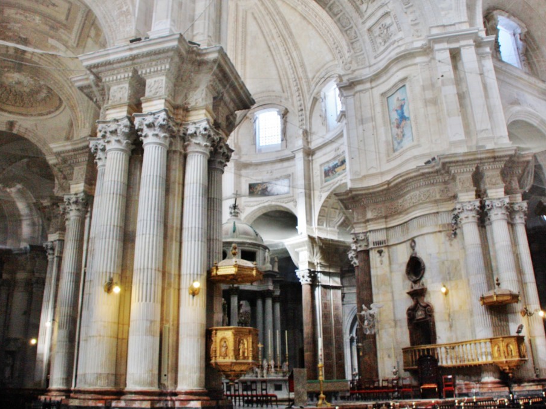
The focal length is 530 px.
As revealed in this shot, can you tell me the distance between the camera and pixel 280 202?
1205 inches

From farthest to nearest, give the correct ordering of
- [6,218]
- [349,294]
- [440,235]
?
[349,294] → [6,218] → [440,235]

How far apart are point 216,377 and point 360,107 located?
1425 centimetres

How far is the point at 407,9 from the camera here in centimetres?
2177

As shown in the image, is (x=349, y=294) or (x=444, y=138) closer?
(x=444, y=138)

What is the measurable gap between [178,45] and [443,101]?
36.0 ft

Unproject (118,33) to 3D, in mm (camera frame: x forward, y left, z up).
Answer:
(14604, 4289, 4742)

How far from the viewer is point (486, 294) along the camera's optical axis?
53.7 ft

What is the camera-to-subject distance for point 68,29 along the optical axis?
17.4 metres

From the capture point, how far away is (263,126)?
109 feet

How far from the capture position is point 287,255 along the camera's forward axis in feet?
105

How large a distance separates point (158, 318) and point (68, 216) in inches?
297

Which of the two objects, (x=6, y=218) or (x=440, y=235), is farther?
(x=6, y=218)

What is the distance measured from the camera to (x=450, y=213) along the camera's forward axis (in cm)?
1859

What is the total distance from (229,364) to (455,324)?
359 inches

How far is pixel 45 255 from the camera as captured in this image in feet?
84.4

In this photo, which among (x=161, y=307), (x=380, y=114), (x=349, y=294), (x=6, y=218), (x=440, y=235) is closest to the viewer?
(x=161, y=307)

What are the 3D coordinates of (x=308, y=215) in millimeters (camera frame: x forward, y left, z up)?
(28624, -1927, -621)

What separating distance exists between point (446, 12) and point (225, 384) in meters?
17.2

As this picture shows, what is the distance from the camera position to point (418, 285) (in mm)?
18794

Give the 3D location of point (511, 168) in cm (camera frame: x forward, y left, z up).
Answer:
(1853, -831, 124)

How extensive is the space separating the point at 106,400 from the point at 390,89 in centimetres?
1632
